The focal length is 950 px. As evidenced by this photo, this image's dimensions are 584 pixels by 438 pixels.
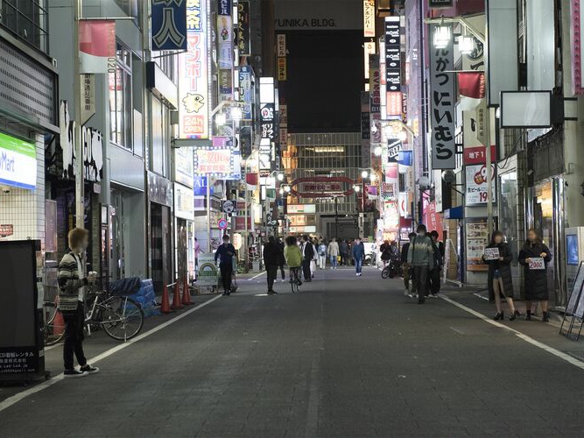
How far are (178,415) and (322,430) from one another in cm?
161

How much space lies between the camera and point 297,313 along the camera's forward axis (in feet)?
70.7

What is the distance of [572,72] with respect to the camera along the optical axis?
19.1 m

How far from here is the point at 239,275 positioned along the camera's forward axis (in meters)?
52.7

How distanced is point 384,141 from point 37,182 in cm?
5781

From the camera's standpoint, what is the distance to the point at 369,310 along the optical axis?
22228 mm

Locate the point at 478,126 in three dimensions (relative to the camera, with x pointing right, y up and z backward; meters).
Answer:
(6.05, 3.00, -30.67)

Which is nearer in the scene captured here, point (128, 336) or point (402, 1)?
point (128, 336)

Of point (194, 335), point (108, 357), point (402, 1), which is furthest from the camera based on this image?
point (402, 1)

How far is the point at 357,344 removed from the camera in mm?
14714

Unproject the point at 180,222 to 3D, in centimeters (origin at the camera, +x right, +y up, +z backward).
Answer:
(-477, -13, -4079)

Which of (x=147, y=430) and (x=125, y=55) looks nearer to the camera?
(x=147, y=430)

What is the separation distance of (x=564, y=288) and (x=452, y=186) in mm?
16631

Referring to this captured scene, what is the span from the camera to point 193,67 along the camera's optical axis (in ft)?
127

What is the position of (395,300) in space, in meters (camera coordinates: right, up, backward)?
(2.83, -2.24, -25.92)

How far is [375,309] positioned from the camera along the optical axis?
22.5 meters

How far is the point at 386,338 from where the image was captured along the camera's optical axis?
15668mm

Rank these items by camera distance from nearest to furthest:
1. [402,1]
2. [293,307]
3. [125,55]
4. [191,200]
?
[293,307]
[125,55]
[191,200]
[402,1]

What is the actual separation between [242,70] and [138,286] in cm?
5231

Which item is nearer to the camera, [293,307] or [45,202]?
[45,202]

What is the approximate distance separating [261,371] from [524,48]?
16559 millimetres

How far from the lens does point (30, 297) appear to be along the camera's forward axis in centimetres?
1184

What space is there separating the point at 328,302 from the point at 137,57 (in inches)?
430
